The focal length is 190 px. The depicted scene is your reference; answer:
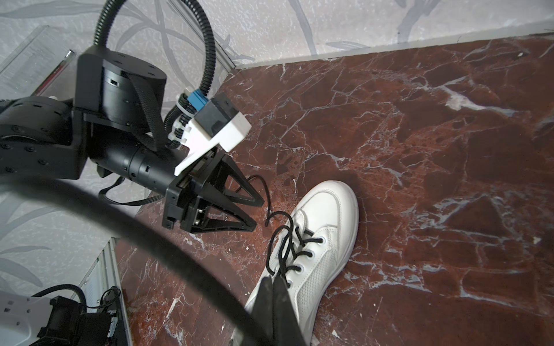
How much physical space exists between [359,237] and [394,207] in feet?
0.184

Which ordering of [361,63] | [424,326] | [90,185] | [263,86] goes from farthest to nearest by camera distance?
[90,185], [263,86], [361,63], [424,326]

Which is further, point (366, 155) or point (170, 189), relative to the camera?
point (366, 155)

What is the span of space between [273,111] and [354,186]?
27.2 centimetres

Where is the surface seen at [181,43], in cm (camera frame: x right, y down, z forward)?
(-30.1, -41.5, 66.1)

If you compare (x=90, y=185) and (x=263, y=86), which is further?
(x=90, y=185)

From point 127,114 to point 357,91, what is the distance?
35.4cm

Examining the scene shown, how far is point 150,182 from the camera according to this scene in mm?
224

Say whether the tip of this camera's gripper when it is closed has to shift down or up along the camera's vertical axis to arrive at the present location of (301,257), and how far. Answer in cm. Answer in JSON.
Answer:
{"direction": "down", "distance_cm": 3.7}

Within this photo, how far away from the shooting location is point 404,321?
197 mm

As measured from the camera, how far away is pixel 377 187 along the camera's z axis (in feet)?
0.874

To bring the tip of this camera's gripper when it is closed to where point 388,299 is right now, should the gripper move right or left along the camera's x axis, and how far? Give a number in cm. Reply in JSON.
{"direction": "right", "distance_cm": 12.9}

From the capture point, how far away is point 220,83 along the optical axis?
0.764 meters

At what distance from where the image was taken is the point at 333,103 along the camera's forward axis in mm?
376

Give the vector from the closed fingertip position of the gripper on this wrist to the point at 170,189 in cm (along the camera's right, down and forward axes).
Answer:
(-9.9, -3.6, 10.4)

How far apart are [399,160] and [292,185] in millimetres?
163

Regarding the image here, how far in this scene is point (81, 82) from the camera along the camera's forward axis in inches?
6.96

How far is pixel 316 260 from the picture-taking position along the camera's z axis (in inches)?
8.39

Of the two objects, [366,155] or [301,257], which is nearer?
[301,257]

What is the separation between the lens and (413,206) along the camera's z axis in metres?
0.235

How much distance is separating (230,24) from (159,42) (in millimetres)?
237

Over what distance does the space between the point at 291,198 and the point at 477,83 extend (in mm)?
289

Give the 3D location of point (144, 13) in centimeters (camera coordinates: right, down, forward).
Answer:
(-37.2, -44.9, 58.1)

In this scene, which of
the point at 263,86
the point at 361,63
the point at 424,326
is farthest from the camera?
the point at 263,86

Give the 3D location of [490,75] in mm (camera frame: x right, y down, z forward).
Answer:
(281, -118, 249)

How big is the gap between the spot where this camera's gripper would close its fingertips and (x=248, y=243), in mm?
263

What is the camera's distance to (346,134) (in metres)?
0.331
